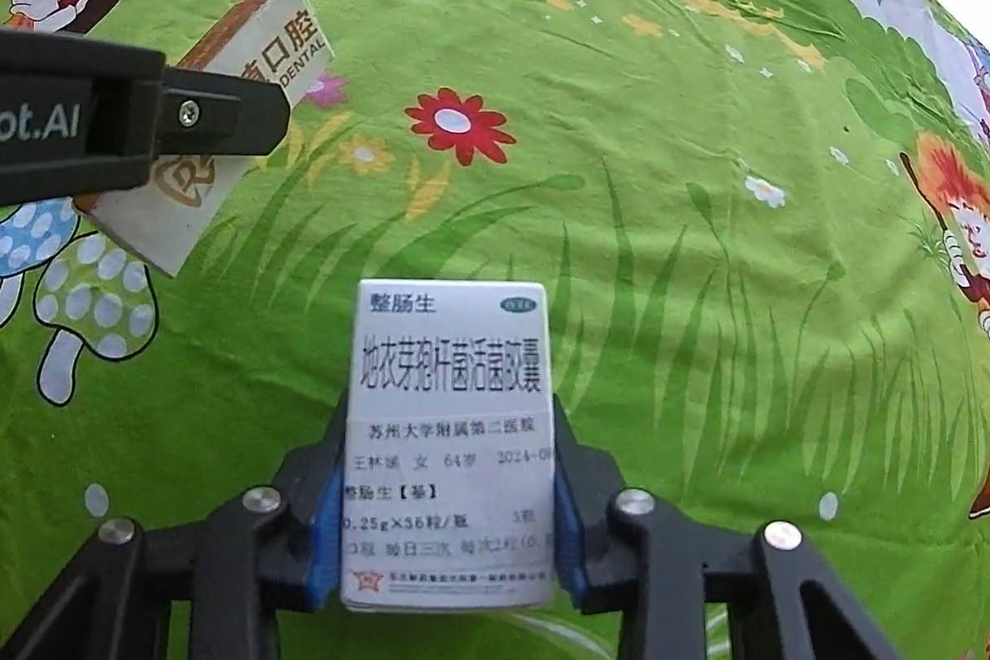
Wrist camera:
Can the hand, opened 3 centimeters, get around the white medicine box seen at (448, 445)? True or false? false
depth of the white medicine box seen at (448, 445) From the viewpoint of this photo, the white medicine box seen at (448, 445) is 9.2 centimeters away.
